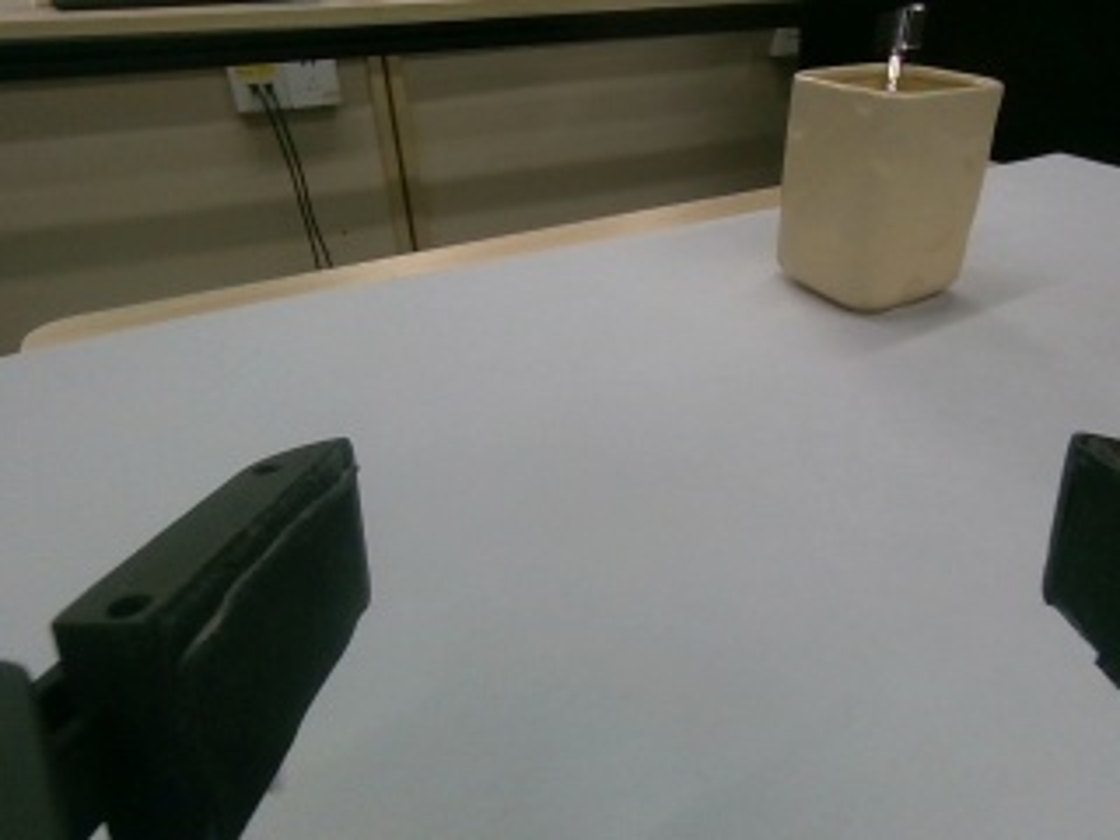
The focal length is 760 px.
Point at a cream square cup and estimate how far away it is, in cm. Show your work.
Pixel: (883, 148)
Edges: (785, 169), (975, 203)
Span in the image = √((975 - 785)² + (203 - 169)²) = 193 px
True span ≈ 9.6 cm
Depth = focal length × true span / span in the image = 760 × 9.6 / 193 = 37.8 cm
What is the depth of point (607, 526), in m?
0.259
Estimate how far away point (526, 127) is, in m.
1.566
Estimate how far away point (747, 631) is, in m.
0.219
